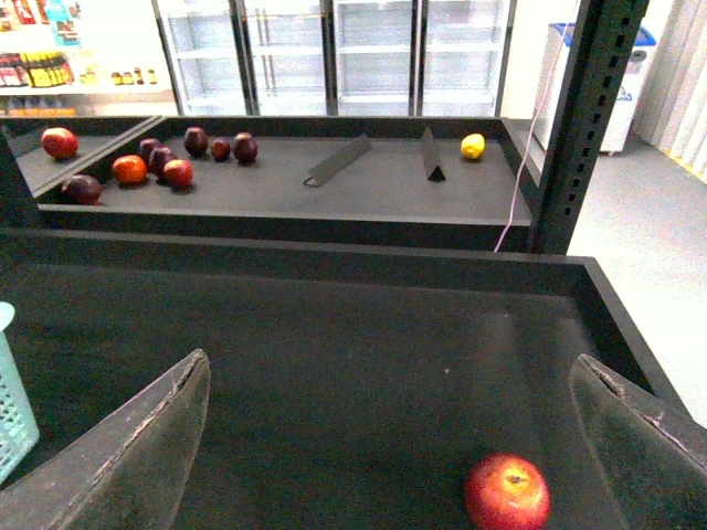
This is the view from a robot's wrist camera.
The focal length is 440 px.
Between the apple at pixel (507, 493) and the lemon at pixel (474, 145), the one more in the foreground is the apple.
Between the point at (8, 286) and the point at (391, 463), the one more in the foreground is the point at (391, 463).
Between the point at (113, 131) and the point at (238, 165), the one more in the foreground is the point at (238, 165).
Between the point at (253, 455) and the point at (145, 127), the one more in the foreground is the point at (253, 455).
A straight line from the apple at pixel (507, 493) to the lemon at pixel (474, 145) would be 108.6 centimetres long.
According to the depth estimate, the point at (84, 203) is 109.5 centimetres from the camera.
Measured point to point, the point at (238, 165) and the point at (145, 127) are 40.1 centimetres apart.
